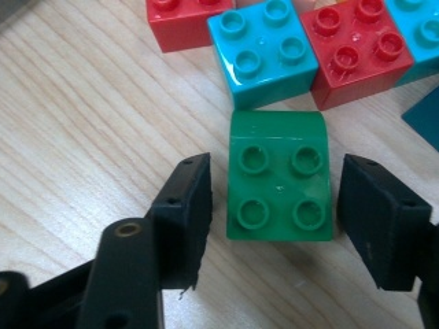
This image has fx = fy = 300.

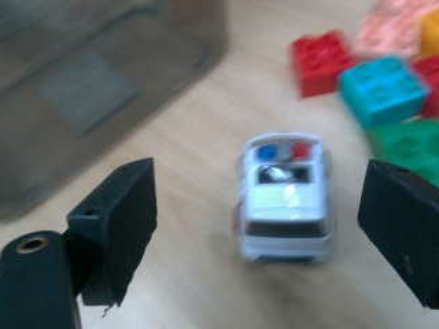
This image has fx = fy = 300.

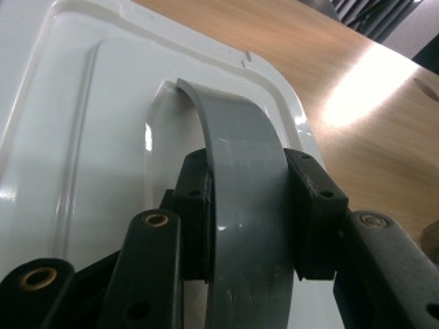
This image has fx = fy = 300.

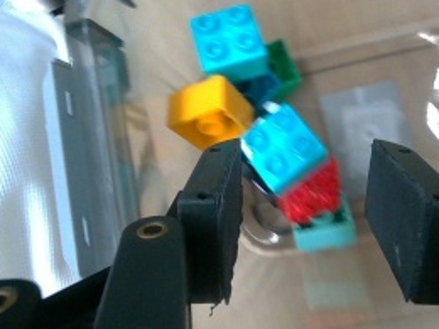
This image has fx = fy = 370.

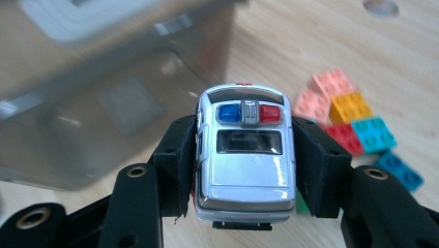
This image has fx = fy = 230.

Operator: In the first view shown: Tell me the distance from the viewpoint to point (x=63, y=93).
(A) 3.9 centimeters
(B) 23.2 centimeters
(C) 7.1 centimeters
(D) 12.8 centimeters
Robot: (D) 12.8 centimeters
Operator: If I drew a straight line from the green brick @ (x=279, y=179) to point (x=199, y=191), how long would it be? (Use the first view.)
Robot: 2.2 centimeters
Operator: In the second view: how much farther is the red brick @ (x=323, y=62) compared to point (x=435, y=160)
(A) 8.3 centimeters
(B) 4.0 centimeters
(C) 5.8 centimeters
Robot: (B) 4.0 centimeters
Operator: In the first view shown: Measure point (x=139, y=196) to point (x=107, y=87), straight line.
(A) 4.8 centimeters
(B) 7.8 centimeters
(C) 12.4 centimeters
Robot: (A) 4.8 centimeters
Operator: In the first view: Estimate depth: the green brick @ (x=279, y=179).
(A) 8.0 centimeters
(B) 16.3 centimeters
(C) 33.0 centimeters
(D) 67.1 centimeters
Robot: (A) 8.0 centimeters
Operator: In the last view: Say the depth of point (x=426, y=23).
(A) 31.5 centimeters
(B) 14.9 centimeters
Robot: (A) 31.5 centimeters
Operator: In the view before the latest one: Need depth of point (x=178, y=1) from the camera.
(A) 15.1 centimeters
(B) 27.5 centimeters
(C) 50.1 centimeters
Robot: (B) 27.5 centimeters
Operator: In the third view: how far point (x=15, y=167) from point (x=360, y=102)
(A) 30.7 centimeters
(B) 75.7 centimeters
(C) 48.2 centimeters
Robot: (A) 30.7 centimeters
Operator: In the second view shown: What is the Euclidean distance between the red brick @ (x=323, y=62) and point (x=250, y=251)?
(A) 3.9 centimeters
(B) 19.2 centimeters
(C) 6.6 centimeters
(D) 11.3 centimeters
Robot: (D) 11.3 centimeters
